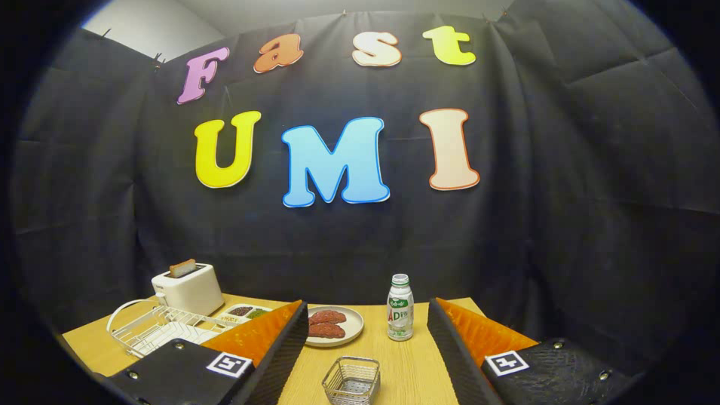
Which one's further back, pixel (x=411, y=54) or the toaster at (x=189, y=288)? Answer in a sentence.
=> Between pixel (x=411, y=54) and the toaster at (x=189, y=288), the greater distance from the camera belongs to pixel (x=411, y=54).
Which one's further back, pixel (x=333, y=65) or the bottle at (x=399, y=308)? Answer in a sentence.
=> Between pixel (x=333, y=65) and the bottle at (x=399, y=308), the greater distance from the camera belongs to pixel (x=333, y=65).
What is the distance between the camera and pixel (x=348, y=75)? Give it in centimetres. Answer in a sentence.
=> The range from the camera to pixel (x=348, y=75) is 77.1 centimetres.
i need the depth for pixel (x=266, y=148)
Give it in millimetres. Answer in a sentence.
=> Pixel (x=266, y=148) lies at roughly 793 millimetres from the camera.
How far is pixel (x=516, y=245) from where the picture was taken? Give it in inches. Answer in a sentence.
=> Pixel (x=516, y=245) appears at a camera distance of 27.7 inches.
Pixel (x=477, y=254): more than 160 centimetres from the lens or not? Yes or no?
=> no
